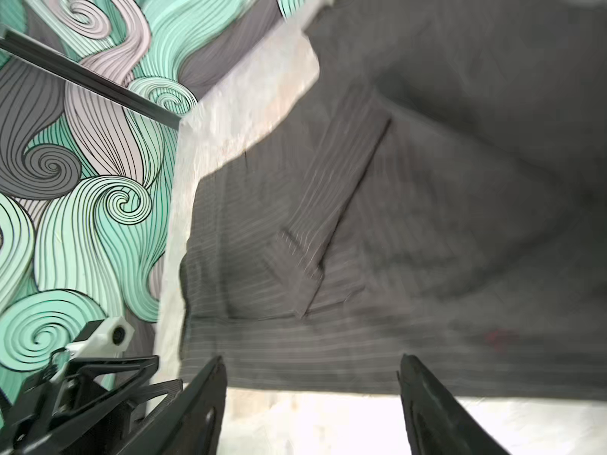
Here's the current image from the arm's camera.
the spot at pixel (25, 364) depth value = 51 cm
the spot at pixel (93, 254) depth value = 60 cm
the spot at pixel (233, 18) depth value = 51 cm
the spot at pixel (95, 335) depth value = 29 cm
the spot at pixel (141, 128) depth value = 69 cm
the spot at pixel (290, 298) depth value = 34 cm
